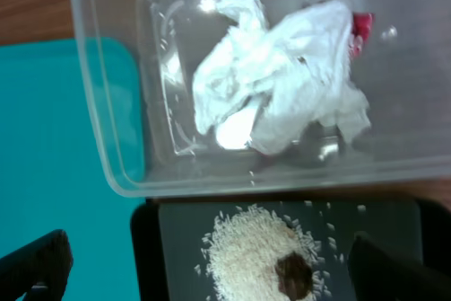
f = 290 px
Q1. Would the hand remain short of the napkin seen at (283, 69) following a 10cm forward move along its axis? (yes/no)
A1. yes

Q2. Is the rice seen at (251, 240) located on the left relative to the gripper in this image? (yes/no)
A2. no

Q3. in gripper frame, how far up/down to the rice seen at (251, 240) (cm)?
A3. down by 14.1cm

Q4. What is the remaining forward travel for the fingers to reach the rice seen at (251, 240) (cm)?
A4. 15.2cm

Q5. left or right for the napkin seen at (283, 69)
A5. right

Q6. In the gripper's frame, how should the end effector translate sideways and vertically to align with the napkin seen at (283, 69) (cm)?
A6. right by 5.7cm and up by 2.8cm

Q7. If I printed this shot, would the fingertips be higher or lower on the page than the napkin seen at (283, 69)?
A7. lower

